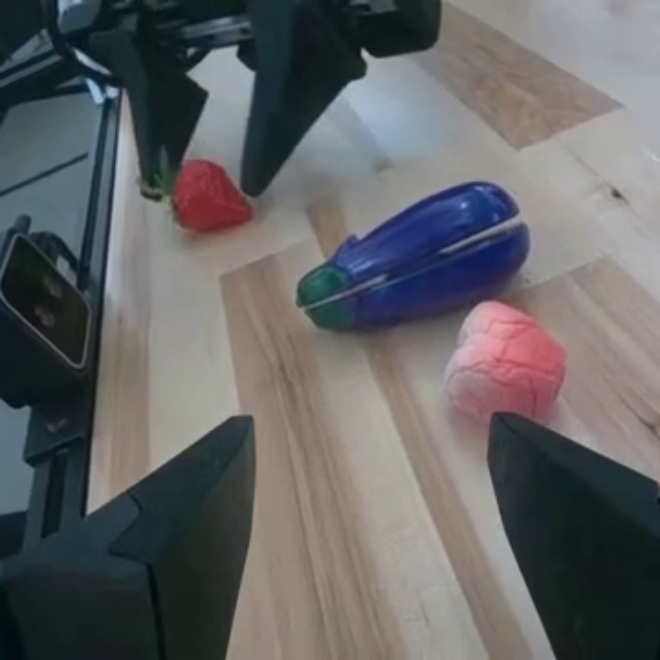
Width-wise, the strawberry comes in at 2.9 cm.
The strawberry is at a depth of 26.0 cm.
